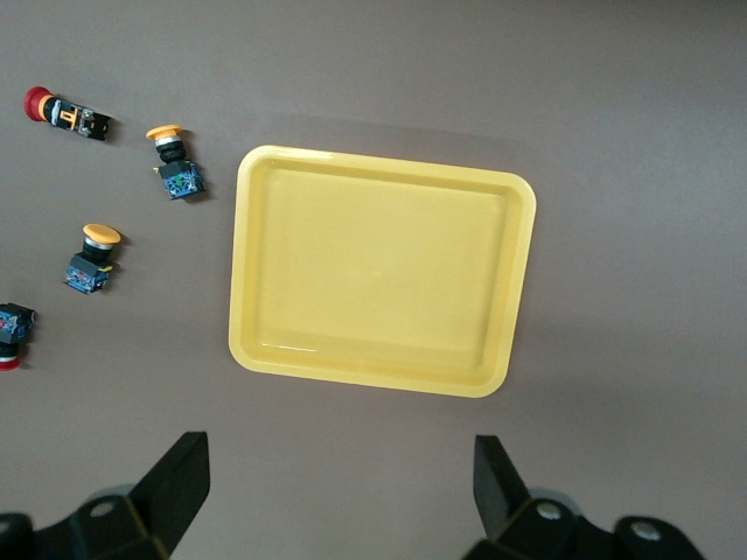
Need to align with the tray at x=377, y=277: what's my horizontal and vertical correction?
Adjust 0.016m right and 0.021m up.
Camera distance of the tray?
Roughly 0.548m from the viewpoint.
